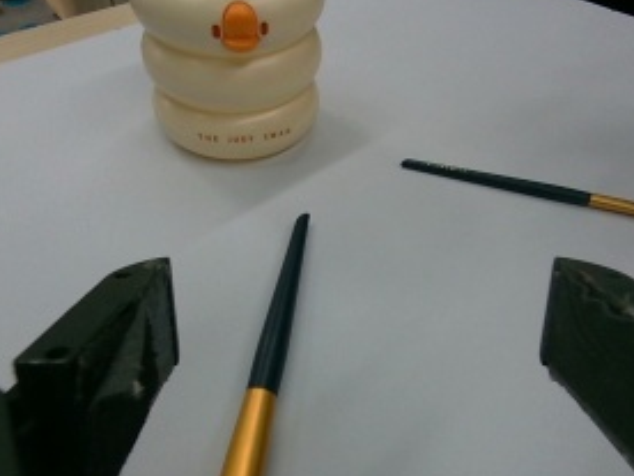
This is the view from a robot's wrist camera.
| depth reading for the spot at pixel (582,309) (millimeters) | 86 |
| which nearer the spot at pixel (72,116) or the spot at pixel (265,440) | spot at pixel (265,440) |
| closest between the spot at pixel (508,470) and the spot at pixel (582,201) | spot at pixel (508,470) |
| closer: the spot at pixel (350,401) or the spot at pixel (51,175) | spot at pixel (350,401) |
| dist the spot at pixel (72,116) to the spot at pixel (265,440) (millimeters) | 258 |
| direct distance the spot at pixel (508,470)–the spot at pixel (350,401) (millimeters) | 63 |
